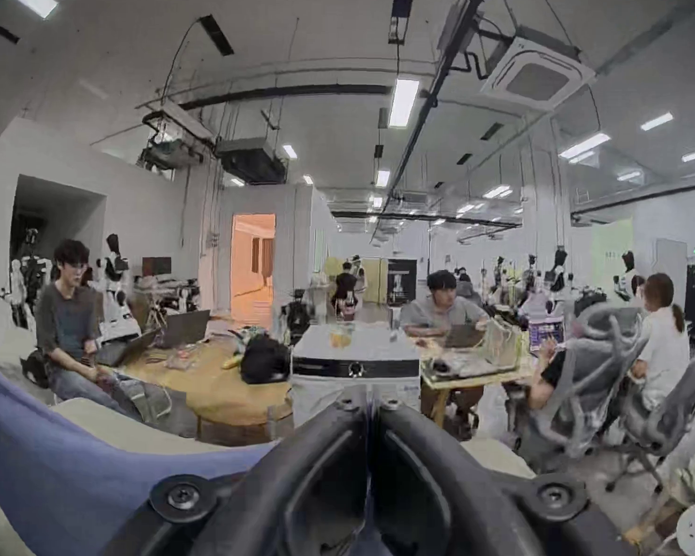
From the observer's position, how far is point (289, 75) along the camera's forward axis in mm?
4348

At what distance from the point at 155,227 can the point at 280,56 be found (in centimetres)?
428.8

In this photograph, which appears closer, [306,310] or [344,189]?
[306,310]

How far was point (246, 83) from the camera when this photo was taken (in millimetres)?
4513

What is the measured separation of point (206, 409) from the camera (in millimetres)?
1268

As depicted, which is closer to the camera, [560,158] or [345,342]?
[345,342]

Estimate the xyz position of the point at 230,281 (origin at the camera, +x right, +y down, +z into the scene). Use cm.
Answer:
(-283.8, 10.0, 608.3)

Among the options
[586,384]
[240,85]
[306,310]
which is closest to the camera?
[586,384]

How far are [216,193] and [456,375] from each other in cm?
646.3

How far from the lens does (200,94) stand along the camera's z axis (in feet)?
14.734

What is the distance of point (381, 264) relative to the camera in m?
7.690

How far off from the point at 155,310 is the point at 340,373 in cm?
415.0

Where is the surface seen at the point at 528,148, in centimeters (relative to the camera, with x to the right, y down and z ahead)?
(443.2, -320.5, 507.9)

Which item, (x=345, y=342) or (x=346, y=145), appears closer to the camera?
(x=345, y=342)

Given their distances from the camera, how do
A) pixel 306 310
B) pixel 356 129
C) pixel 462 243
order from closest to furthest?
pixel 306 310
pixel 356 129
pixel 462 243

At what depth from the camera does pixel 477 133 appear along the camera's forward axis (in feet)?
21.094

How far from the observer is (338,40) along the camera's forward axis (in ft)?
11.516

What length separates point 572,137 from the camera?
15.894 feet

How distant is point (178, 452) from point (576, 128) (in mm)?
8752

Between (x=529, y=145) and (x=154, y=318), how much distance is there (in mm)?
8798

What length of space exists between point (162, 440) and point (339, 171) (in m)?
8.648

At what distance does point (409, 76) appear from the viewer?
98.96 inches

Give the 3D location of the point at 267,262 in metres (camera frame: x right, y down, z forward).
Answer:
(-1.952, -0.380, 6.304)
